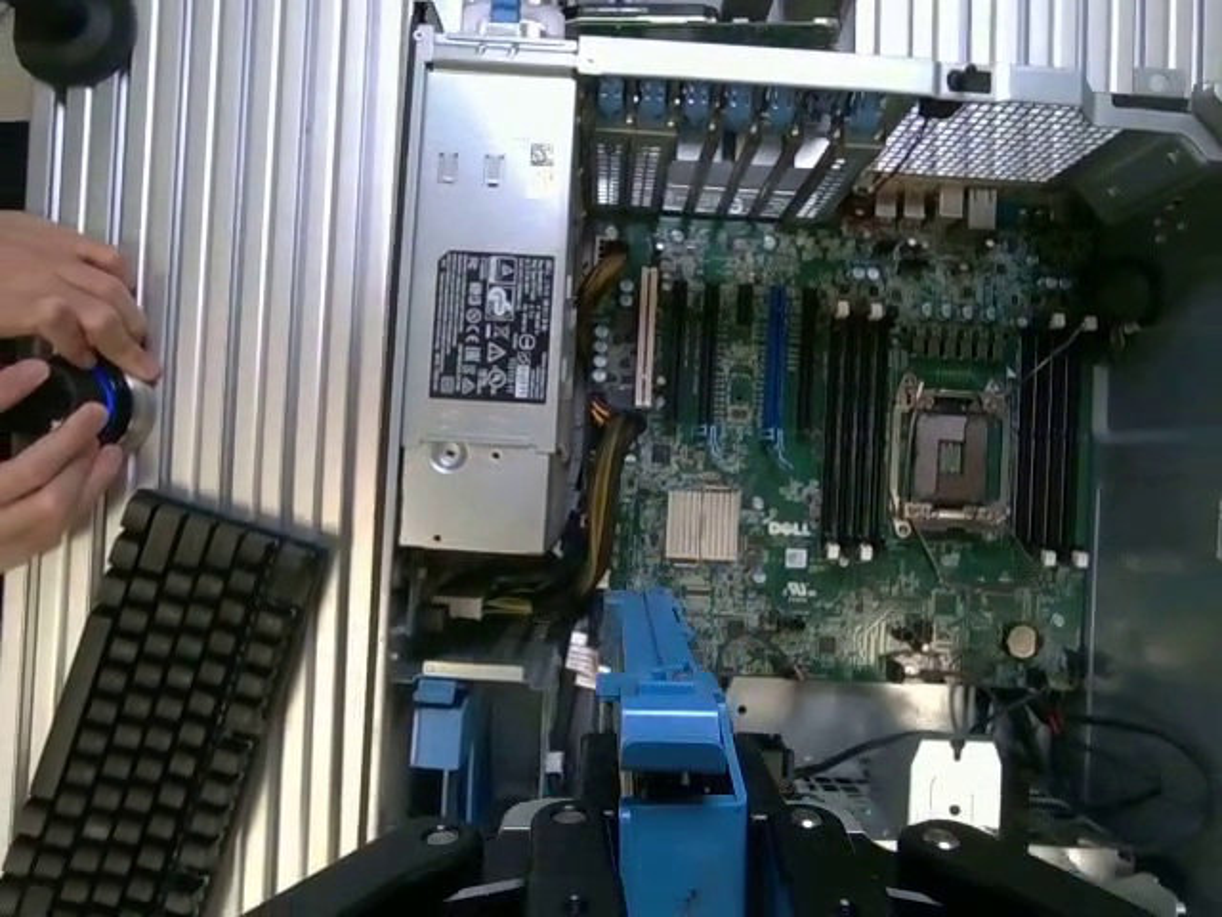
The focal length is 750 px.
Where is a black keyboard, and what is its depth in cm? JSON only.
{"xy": [155, 709], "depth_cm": 45.7}
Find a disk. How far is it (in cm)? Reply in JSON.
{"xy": [443, 732], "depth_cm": 33.2}
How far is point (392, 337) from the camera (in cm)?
32.4
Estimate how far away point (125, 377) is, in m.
0.483
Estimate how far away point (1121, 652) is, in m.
0.445
